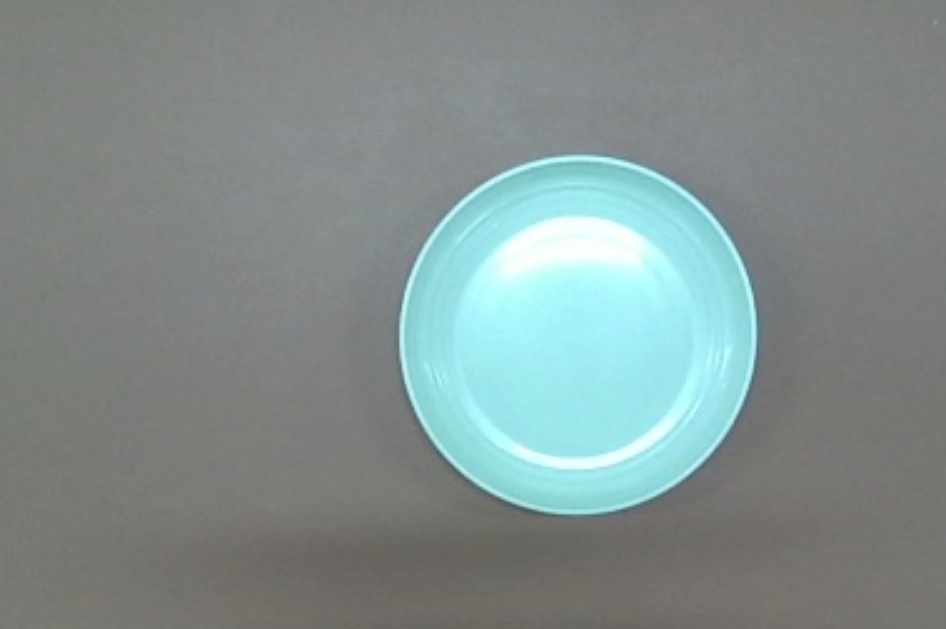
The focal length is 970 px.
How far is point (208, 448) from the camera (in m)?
0.571
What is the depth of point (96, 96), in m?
0.541
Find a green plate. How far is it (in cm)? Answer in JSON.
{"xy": [577, 335], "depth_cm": 55.6}
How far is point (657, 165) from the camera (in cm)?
54.7
